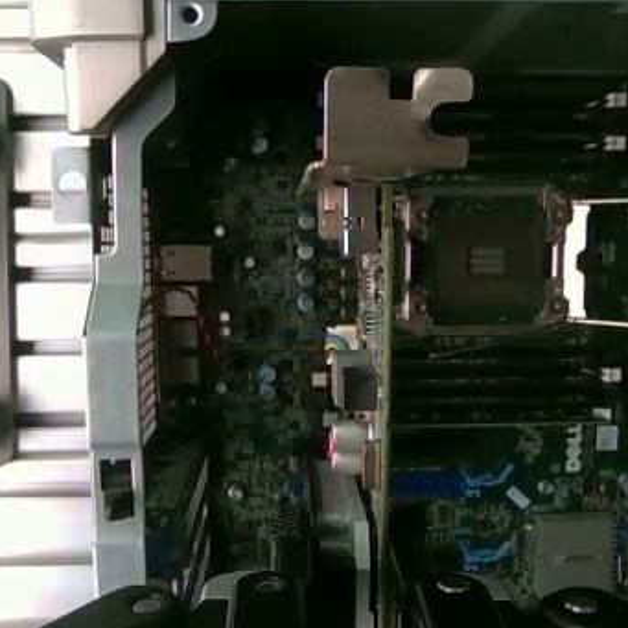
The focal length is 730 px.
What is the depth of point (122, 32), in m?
0.213
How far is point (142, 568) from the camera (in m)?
0.229
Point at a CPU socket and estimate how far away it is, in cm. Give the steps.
Pixel: (481, 249)
Opposite edges: (404, 262), (557, 259)
Apparent size = sqrt((557 - 404)^2 + (262 - 259)^2) = 153 px
Real size: about 7.8 cm
Distance from the camera = focal length * real size / apparent size = 730 * 7.8 / 153 = 37.2 cm
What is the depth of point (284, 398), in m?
0.377
